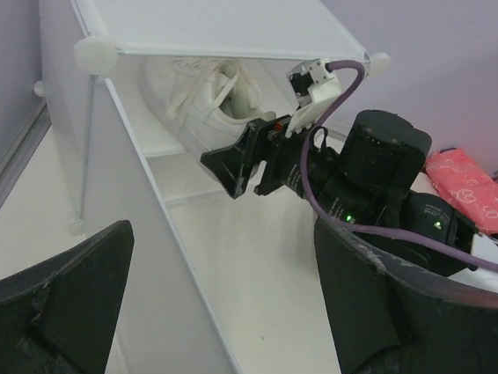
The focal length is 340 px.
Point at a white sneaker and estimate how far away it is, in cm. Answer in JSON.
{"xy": [205, 99], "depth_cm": 42.6}
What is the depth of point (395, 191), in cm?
31.7
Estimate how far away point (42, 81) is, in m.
0.632
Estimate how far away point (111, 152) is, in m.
0.316
